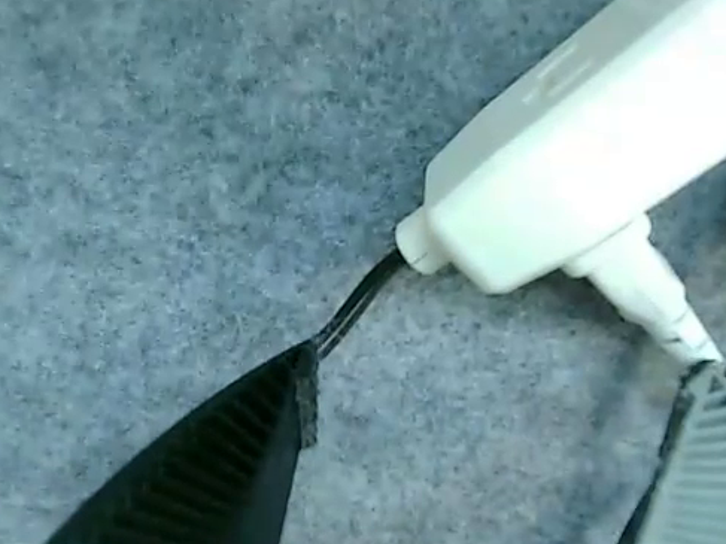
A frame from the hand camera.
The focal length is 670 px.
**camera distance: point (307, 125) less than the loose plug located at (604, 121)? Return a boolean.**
false

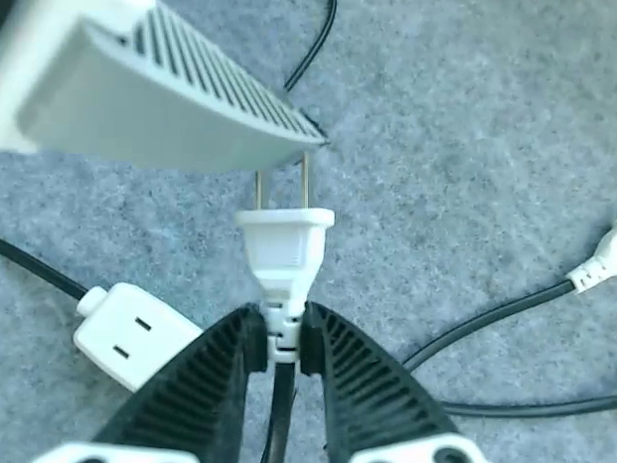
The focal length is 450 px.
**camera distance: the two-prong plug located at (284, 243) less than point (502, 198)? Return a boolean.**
true

